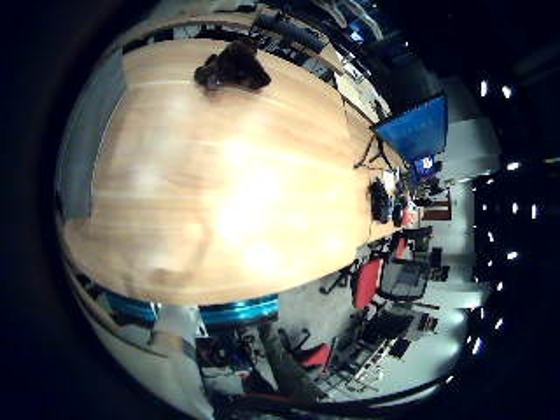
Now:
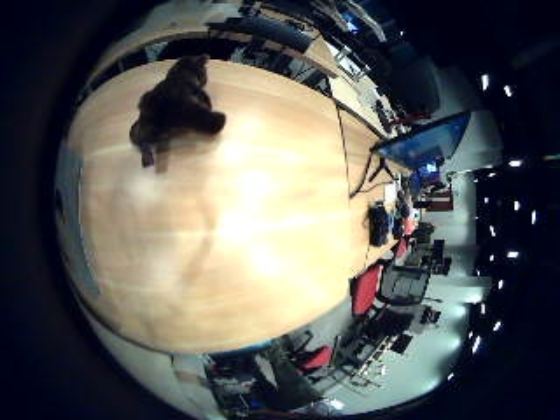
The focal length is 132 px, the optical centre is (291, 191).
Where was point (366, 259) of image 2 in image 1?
[369, 234]
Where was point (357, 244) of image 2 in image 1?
[361, 213]
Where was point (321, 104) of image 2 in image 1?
[328, 91]
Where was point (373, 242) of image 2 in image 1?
[375, 215]
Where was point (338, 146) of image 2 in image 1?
[343, 123]
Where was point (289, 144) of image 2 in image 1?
[307, 110]
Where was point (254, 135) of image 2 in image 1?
[283, 98]
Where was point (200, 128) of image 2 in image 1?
[251, 81]
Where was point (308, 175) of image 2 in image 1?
[321, 134]
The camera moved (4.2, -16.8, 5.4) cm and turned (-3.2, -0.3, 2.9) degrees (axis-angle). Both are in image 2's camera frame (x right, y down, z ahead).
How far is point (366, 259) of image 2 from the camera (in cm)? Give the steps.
In image 1: (369, 234)
Lens distortion: too large to triangulate
Depth by eye: about 53.1 cm
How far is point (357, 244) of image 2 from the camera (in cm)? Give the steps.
In image 1: (361, 213)
Lens distortion: too large to triangulate
Depth by eye: about 49.6 cm
